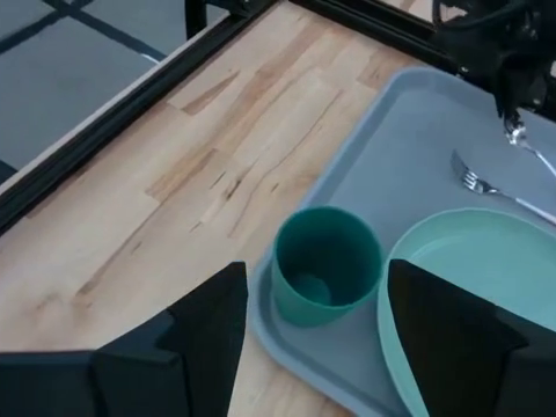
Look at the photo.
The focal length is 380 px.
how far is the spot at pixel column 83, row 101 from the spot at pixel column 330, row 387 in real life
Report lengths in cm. 163.8
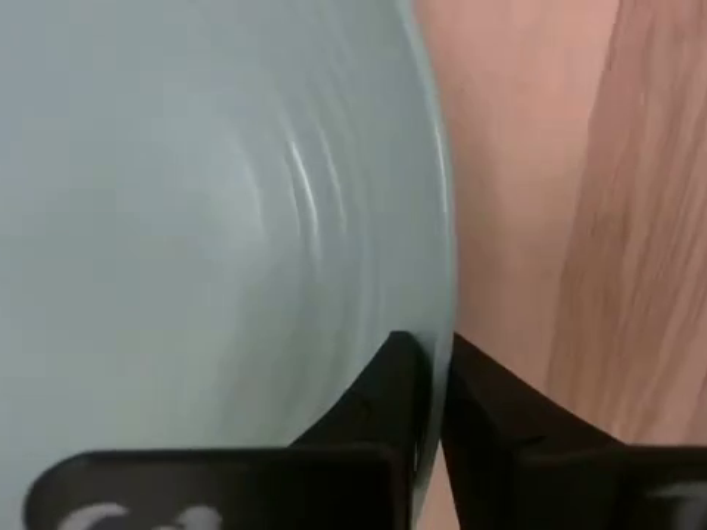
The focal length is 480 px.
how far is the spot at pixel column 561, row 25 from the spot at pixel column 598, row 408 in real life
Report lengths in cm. 9.4
